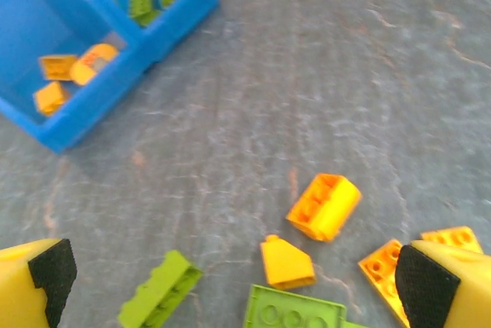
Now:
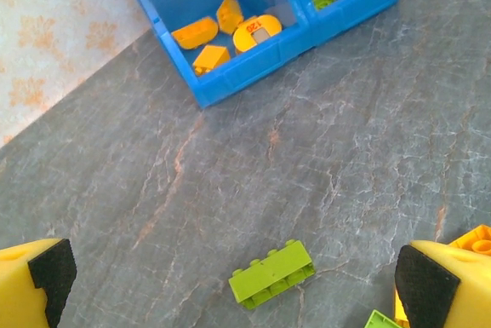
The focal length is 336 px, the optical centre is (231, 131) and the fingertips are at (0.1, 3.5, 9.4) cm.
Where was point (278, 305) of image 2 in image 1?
[177, 319]
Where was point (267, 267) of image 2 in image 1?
[151, 288]
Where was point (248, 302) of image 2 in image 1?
out of view
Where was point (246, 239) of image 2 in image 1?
[133, 269]
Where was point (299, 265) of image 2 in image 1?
[179, 273]
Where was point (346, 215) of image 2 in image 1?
[218, 208]
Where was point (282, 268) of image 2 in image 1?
[165, 282]
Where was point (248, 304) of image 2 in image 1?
out of view
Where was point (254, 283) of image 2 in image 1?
[141, 309]
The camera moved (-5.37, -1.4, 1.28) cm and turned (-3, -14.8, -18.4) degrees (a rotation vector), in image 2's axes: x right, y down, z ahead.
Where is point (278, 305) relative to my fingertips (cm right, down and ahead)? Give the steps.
Match in image 1: (177, 319)
Lens distortion: small
With the camera's turn undone = (177, 319) rotated by (3, 14.8, 18.4) degrees = (212, 280)
Disparity in x = 212 - 278 = -66 px
Pixels from centre = 212 - 231 = -19 px
Depth = (focal length · move right - pixels from centre · move ahead) / disparity = (336 · (-5.37) - (-19) · 1.28) / (-66) = (-1804.32 - (-24.32)) / (-66) = -1780 / (-66) = 27.0 cm
Right of the camera = (x - centre x) · depth / focal length = (278 - 231) · 27.0 / 336 = 3.8 cm
Down from the camera = (y - centre y) · depth / focal length = (305 - 131) · 27.0 / 336 = 14.0 cm
Offset = (right, down, depth) - fingertips = (3.8, 14.0, 27.0) - (0.1, 3.5, 9.4) = (3.7, 10.5, 17.6) cm
Is that point where the fingertips would close? no
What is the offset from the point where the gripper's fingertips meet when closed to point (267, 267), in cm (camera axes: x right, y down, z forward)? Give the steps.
Match in image 1: (151, 288)
Lens distortion: small
With the camera's turn undone = (151, 288) rotated by (3, 14.8, 18.4) degrees = (199, 243)
Disparity in x = 199 - 267 = -68 px
Pixels from centre = 199 - 231 = -32 px
Depth = (focal length · move right - pixels from centre · move ahead) / disparity = (336 · (-5.37) - (-32) · 1.28) / (-68) = (-1804.32 - (-40.96)) / (-68) = -1763.36 / (-68) = 25.9 cm
Right of the camera = (x - centre x) · depth / focal length = (267 - 231) · 25.9 / 336 = 2.8 cm
Down from the camera = (y - centre y) · depth / focal length = (267 - 131) · 25.9 / 336 = 10.5 cm
Offset = (right, down, depth) - fingertips = (2.8, 10.5, 25.9) - (0.1, 3.5, 9.4) = (2.7, 7.0, 16.5) cm
Is that point where the fingertips would close? no
